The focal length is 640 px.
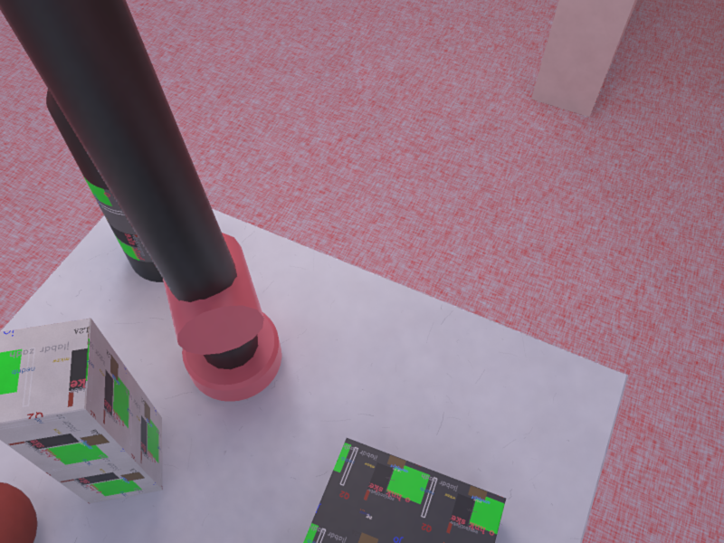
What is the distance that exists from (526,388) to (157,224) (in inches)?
15.76

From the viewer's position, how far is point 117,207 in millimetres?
609

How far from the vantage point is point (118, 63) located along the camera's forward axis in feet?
1.077

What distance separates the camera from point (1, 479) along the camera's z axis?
59.7 centimetres

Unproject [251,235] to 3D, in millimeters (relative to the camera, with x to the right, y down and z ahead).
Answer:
(-129, -42, 753)

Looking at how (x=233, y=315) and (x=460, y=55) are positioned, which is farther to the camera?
(x=460, y=55)

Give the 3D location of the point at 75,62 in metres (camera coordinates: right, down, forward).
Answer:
(-0.140, -0.102, 0.316)

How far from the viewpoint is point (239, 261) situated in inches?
21.72

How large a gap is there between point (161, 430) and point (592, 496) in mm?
408

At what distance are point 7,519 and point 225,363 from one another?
0.697 feet

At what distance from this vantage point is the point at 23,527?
0.527 m

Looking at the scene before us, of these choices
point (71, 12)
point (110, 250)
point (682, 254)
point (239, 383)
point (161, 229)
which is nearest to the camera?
point (71, 12)

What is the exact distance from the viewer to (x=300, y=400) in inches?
25.18

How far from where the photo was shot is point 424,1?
203.6 centimetres

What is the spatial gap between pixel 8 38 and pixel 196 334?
1.846m

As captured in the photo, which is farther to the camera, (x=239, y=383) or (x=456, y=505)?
(x=239, y=383)

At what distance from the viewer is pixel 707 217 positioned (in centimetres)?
155.4
